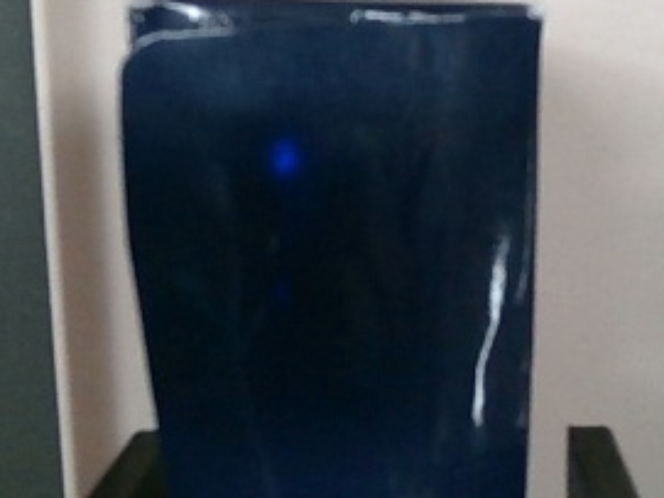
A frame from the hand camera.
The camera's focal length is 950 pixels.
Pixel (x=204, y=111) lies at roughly 11.3 centimetres from the camera.
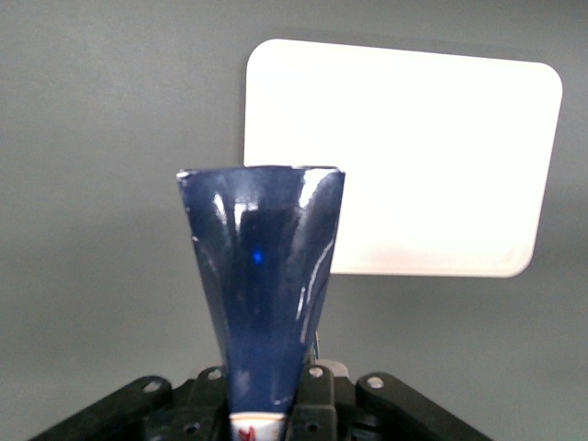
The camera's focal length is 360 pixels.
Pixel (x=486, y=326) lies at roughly 42.2 centimetres from the camera.
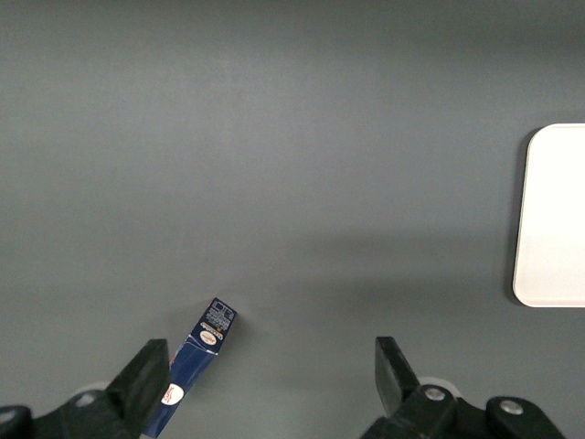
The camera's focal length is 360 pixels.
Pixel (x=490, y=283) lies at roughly 53.8 centimetres from the camera.
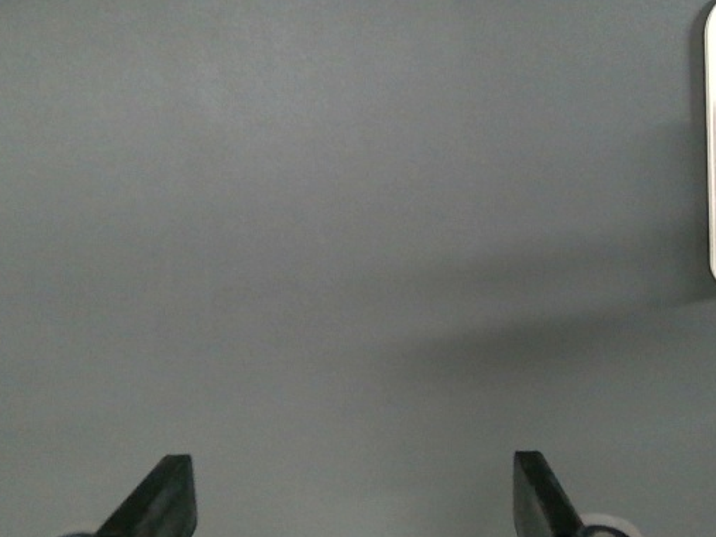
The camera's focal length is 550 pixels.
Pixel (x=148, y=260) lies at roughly 53.8 centimetres from the camera.
